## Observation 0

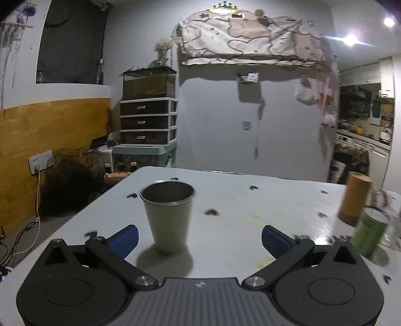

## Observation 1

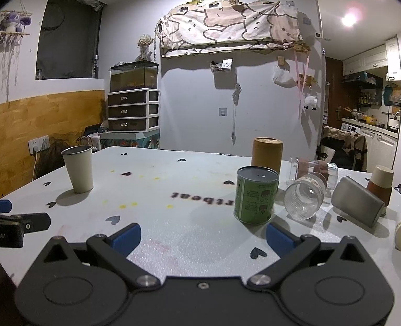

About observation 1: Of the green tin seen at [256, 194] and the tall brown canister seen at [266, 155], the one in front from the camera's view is the green tin.
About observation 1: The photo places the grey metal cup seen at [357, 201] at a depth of 28.0 cm.
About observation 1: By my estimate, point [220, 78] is 116.6 cm from the camera.
